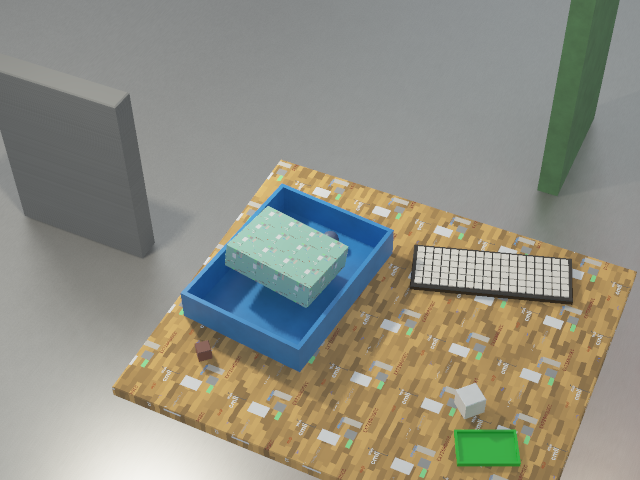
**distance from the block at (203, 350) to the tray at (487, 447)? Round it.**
0.6 meters

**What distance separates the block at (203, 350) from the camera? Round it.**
2.3 meters

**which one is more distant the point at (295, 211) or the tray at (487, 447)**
The point at (295, 211)

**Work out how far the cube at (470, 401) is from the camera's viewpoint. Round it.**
2.2 meters

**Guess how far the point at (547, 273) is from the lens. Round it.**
2.5 meters

